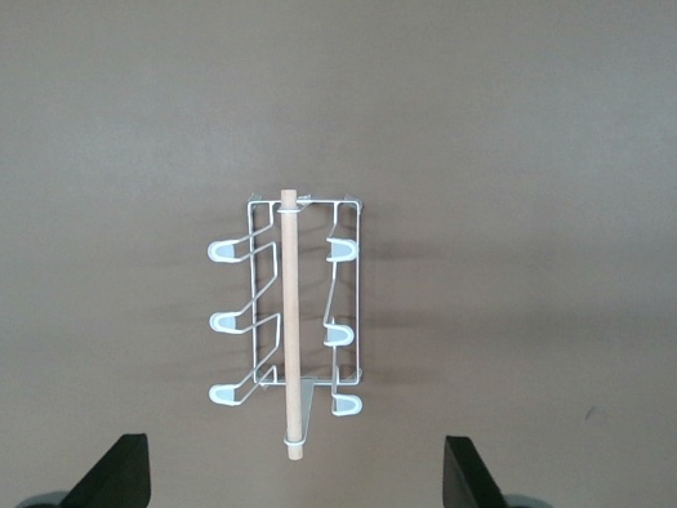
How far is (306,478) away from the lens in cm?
64.9

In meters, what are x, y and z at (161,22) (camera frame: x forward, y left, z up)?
(0.580, 0.203, 0.266)

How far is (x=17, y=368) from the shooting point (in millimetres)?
635

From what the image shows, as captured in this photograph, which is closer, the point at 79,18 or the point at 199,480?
the point at 79,18

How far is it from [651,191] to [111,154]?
2.113 feet

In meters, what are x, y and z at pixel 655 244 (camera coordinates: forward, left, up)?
(0.604, -0.380, 0.011)

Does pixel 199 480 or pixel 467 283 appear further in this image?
pixel 199 480

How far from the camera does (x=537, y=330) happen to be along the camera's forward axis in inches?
24.37

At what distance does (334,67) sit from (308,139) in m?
0.086

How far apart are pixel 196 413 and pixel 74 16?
502 millimetres

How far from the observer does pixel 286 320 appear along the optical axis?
44.1 centimetres

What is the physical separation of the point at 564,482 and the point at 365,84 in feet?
1.855

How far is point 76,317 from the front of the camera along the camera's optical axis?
0.626 meters

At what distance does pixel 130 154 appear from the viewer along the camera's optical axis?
0.599 metres

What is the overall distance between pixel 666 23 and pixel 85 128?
67.6 centimetres

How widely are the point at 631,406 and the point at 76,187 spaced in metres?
0.745

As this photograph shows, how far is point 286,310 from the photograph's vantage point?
0.440m

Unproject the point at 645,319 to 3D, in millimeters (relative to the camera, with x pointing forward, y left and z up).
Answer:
(615, -377, -81)

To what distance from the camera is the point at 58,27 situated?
1.910ft

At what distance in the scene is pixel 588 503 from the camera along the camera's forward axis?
648 mm

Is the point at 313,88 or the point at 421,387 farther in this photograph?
the point at 421,387
